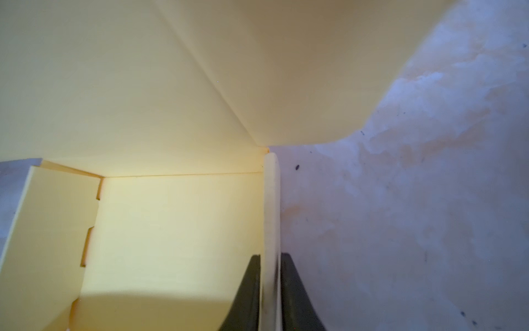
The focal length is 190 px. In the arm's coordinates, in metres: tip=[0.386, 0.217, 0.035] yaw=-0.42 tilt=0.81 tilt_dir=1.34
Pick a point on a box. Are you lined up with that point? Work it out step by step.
Box: pixel (171, 229)
Going straight down, the gripper lands at: (273, 260)
Gap right in the picture ~ -0.072 m
Gap up in the picture ~ 0.017 m
Picture right, in the arm's axes = (cos(yaw), sin(yaw)) = (cos(-0.42), sin(-0.42)) = (0.913, -0.408)
Picture up, in the arm's axes = (-sin(yaw), cos(yaw)) = (0.408, 0.913)
Move = gap right * picture right + gap up * picture up = -0.072 * (0.913, -0.408) + 0.017 * (0.408, 0.913) = (-0.059, 0.045) m
Target = tip + move = (0.386, 0.217) + (-0.059, 0.045) = (0.327, 0.262) m
Length of the move = sqrt((-0.059)**2 + 0.045**2) = 0.074 m
Lined up (within 0.02 m)? 0.074 >= 0.02, so no
